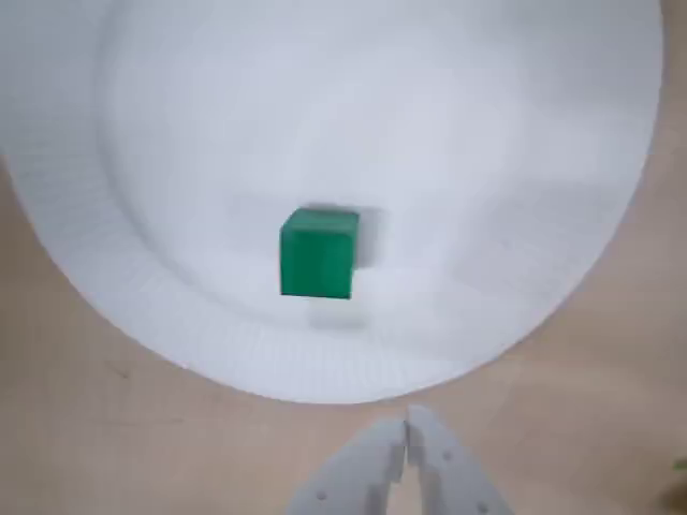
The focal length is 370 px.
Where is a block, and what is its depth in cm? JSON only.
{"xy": [318, 238], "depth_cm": 9.7}
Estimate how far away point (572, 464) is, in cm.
15.1
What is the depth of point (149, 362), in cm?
15.0
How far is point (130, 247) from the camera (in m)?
0.124
